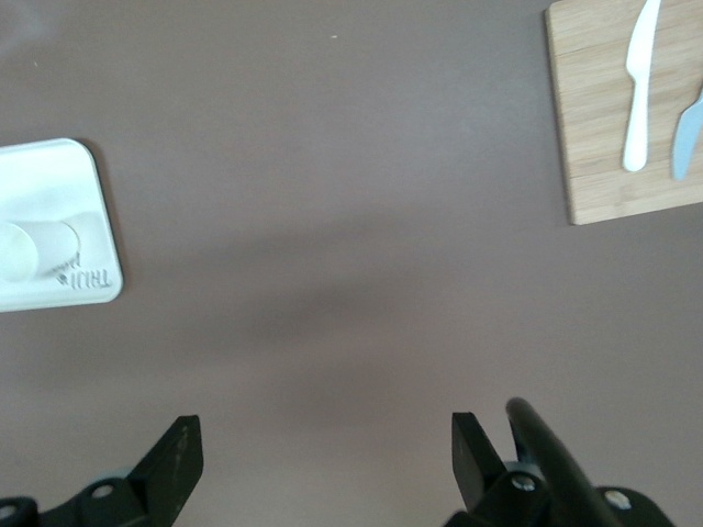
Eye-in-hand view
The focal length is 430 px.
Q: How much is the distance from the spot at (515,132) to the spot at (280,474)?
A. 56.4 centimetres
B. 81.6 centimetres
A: A
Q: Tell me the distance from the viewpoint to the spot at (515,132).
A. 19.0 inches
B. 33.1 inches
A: A
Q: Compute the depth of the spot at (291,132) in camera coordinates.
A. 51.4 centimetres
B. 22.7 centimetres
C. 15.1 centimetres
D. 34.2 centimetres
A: A
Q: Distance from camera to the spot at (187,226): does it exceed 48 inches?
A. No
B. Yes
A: A
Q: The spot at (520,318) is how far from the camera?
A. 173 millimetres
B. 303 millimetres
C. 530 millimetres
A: C
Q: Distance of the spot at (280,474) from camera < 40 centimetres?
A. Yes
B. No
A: B
